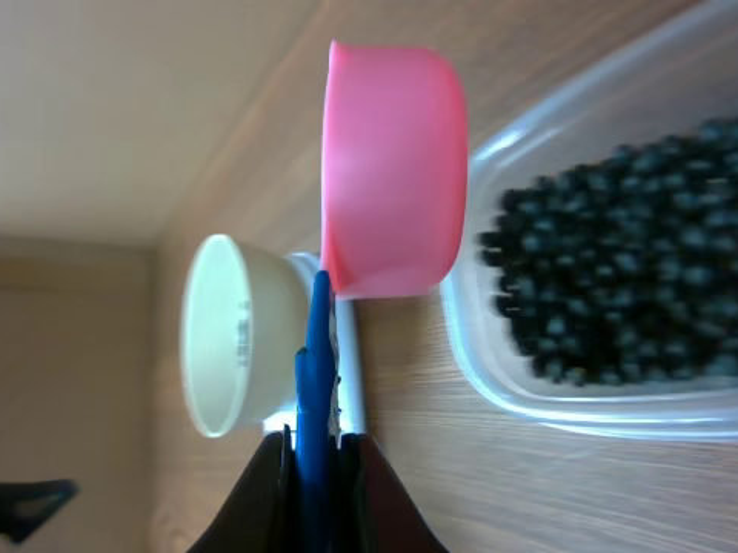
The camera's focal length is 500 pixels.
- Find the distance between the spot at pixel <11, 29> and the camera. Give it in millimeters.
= 479
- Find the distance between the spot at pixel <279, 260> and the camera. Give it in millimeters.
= 401
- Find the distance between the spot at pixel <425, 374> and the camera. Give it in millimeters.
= 346
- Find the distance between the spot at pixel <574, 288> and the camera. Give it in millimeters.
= 210
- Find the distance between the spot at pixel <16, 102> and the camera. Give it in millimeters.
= 580
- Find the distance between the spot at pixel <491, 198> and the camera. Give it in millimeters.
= 229
